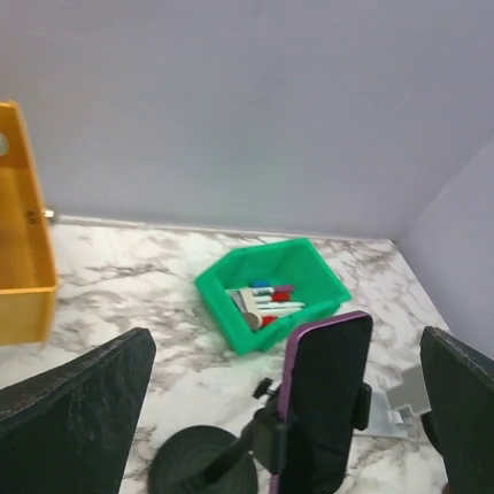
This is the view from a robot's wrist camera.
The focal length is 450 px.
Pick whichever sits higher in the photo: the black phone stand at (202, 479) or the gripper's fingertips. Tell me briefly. The gripper's fingertips are higher in the photo.
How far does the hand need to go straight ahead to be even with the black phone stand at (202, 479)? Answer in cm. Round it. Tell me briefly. Approx. 5 cm.
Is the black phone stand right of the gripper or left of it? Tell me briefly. Left, I think.
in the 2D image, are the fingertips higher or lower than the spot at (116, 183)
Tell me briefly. In the 2D image, the fingertips appear lower than the spot at (116, 183).
